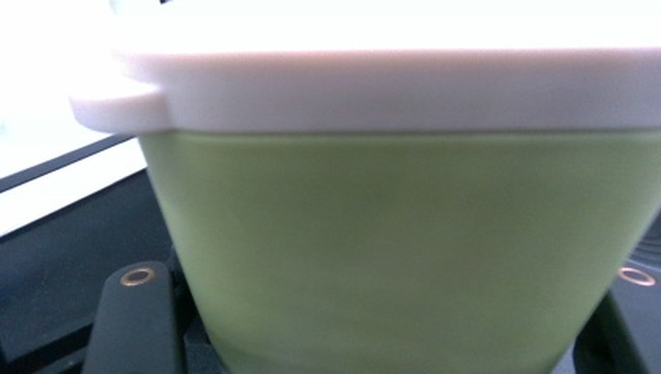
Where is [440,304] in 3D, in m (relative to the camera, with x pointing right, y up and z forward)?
(0.019, -0.020, 0.058)

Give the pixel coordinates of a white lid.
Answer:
(374, 86)

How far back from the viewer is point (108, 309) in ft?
0.233

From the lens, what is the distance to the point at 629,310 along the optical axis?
0.209ft

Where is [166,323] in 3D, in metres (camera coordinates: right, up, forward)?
(-0.033, -0.028, 0.068)

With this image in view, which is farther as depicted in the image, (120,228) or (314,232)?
(120,228)

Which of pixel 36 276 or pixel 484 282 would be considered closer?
pixel 484 282

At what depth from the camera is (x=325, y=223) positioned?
51mm

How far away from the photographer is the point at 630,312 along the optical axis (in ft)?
0.209

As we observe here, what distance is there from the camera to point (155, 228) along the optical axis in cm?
20.2

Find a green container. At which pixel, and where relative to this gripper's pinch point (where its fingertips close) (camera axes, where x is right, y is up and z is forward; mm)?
(390, 250), offset (1, -3, -59)

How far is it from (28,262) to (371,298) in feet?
0.690

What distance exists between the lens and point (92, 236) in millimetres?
196

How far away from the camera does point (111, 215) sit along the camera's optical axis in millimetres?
209

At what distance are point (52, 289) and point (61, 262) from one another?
1.8 centimetres

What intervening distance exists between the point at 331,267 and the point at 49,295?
0.592 feet

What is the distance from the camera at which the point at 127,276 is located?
8.0cm
